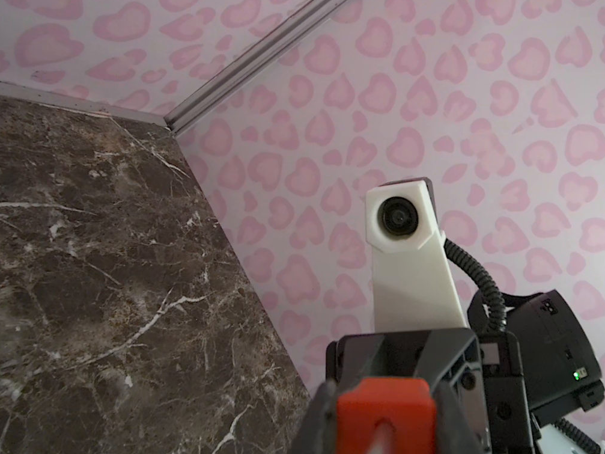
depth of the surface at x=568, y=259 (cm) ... 64.2
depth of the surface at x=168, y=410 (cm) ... 51.1
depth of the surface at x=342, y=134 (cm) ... 76.0
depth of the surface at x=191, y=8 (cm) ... 60.1
